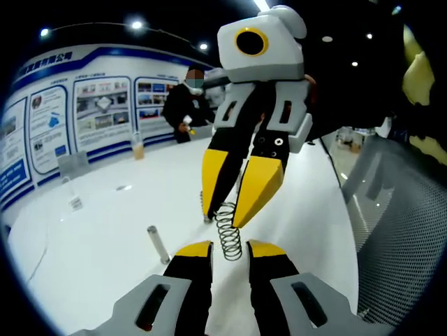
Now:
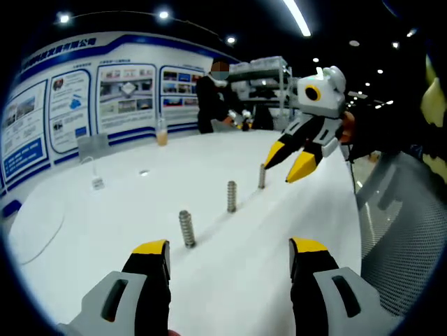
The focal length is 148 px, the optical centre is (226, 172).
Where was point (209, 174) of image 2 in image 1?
[185, 185]
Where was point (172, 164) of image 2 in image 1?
[148, 178]
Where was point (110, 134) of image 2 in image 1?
[89, 151]
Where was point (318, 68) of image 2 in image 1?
hidden
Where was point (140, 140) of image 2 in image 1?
[118, 155]
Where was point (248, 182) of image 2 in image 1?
hidden
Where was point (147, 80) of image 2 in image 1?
[121, 93]
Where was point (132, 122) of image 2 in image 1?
[109, 138]
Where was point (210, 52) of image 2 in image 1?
[183, 60]
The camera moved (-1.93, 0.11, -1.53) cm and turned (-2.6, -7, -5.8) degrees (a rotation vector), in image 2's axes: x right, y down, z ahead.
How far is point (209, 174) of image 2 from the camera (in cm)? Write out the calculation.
In image 1: (185, 185)
Lens distortion: small
Without the rotation = (185, 185) rotated by (2.6, 7, 5.8) degrees = (203, 175)
Disparity in x = 203 - 209 = -6 px, too small to triangulate
Estimated depth ~ 42.8 cm
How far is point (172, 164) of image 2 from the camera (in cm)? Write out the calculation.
In image 1: (148, 178)
Lens distortion: too large to triangulate
Estimated depth ~ 51.6 cm
